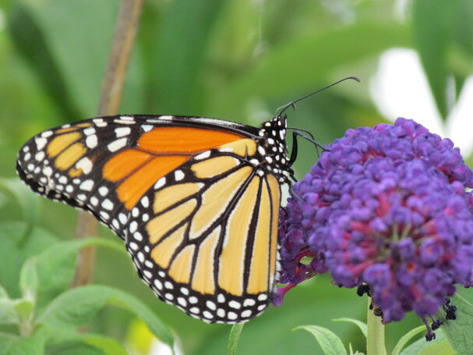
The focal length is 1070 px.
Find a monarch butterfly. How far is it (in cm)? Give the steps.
Pixel: (178, 201)
Edge pixels: (40, 133), (278, 250)
Size in the image = sqrt((278 - 40)^2 + (250 - 133)^2) = 265 px
Actual size ≈ 5.5 cm
Depth = focal length * actual size / size in the image = 1070 * 5.5 / 265 = 22.2 cm
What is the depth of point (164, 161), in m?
0.225
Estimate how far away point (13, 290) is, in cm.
22.0
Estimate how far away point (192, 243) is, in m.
0.224
